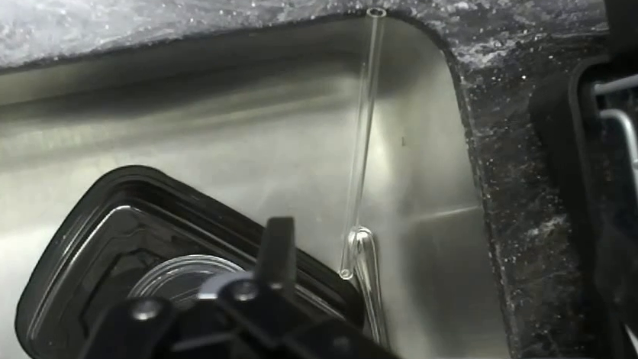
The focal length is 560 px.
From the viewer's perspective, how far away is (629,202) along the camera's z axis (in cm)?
23.8

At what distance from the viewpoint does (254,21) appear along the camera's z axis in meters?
0.270

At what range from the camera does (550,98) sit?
27.1cm

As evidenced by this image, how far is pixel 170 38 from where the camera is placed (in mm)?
264

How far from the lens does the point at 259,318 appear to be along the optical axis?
10.8cm

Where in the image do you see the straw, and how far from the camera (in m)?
(364, 131), 0.415 m

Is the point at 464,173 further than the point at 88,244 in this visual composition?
No

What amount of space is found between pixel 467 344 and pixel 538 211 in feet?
0.347

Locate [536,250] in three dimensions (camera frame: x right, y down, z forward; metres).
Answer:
(0.116, 0.038, 0.295)

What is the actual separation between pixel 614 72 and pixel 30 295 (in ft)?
1.204

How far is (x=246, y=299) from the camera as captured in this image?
11.3cm

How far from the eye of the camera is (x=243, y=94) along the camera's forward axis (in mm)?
402

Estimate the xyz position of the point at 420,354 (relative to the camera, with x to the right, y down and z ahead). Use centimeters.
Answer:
(7.8, 13.3, 42.4)

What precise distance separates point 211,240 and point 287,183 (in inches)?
2.85

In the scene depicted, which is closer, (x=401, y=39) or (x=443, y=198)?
(x=401, y=39)

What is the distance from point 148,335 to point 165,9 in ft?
0.648

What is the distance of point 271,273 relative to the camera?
0.127 meters

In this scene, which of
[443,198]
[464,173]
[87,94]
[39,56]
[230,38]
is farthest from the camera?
[87,94]
